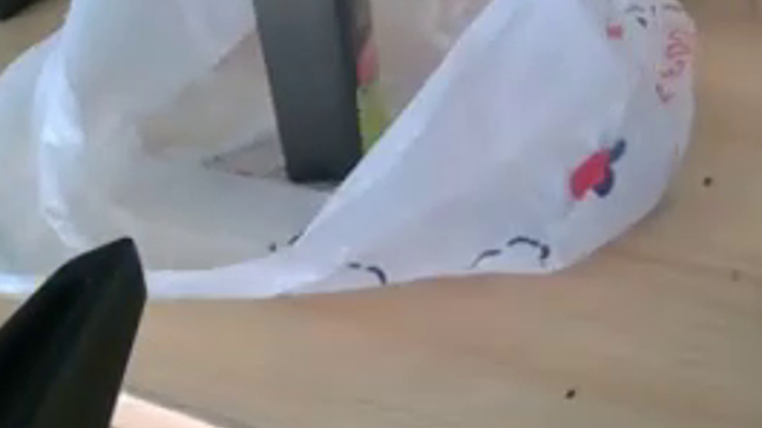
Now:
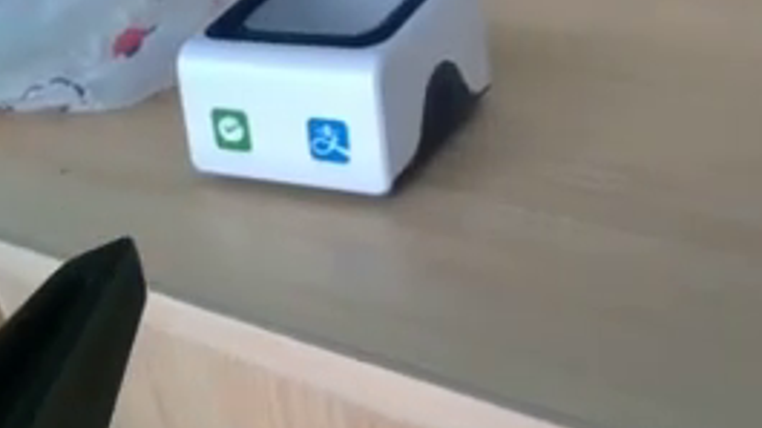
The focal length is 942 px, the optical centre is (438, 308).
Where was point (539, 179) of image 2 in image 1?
out of view
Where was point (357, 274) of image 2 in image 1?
out of view
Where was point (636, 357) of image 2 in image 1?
out of view
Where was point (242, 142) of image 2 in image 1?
out of view
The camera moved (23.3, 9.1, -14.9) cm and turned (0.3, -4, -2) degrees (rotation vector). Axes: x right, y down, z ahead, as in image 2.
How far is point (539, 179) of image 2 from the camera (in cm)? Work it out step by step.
Same point in image 1: out of view, so can't triangulate
Depth by eye ≈ 37.0 cm
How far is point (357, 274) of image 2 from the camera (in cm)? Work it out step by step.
Same point in image 1: out of view, so can't triangulate
Depth by eye ≈ 33.3 cm
